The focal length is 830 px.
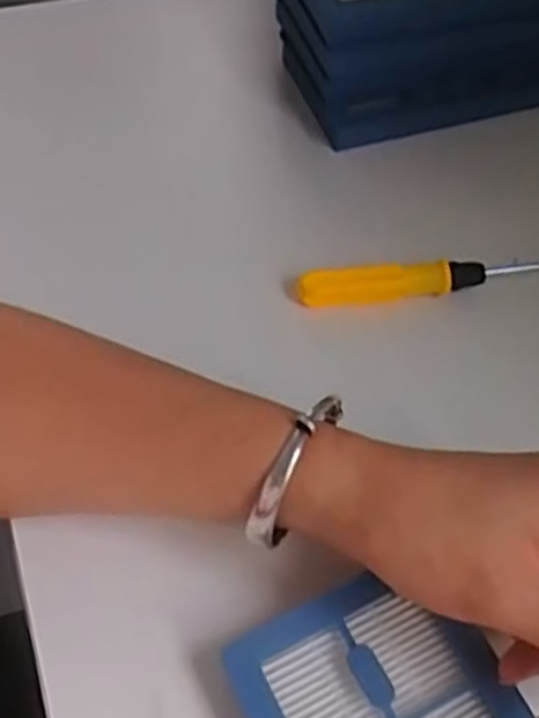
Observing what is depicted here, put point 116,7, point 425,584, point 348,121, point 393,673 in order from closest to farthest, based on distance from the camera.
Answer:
point 425,584
point 393,673
point 348,121
point 116,7

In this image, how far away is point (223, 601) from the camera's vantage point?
0.322 metres

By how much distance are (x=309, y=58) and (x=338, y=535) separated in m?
0.279

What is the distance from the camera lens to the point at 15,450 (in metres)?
0.300

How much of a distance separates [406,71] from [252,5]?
0.541 feet

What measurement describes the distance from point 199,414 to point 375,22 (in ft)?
0.775

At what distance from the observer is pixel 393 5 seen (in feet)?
1.346

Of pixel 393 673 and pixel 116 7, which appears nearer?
pixel 393 673

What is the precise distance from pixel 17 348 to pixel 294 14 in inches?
9.48

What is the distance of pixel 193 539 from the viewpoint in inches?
13.02

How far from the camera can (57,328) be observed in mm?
323

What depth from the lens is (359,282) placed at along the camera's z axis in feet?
1.277

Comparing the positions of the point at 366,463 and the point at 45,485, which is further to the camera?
the point at 45,485

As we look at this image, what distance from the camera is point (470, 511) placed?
260 mm

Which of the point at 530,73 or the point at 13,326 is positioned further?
the point at 530,73

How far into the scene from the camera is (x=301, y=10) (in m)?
0.430

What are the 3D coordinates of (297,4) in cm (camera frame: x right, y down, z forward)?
(1.5, -18.6, 43.2)

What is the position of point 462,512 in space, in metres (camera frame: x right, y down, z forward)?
(0.062, 0.049, 0.260)

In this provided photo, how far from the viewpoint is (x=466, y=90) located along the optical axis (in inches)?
17.80

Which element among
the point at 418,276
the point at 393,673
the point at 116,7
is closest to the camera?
the point at 393,673

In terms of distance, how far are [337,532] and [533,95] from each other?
314 mm

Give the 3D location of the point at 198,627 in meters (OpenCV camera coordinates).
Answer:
(-0.027, 0.102, 0.315)
